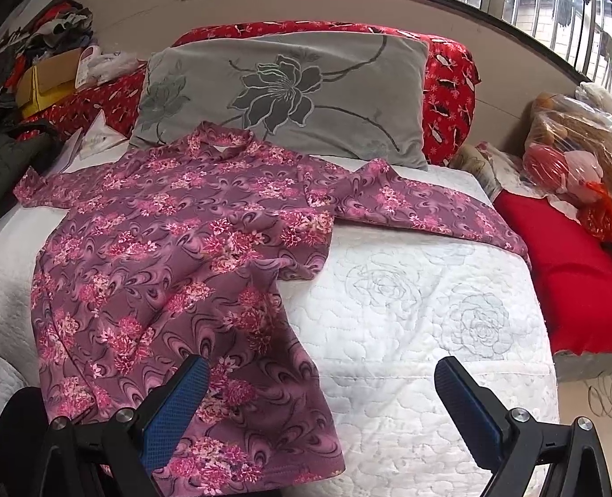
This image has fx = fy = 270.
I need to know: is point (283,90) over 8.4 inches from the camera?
yes
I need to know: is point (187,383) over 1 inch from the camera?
yes
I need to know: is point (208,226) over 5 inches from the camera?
yes
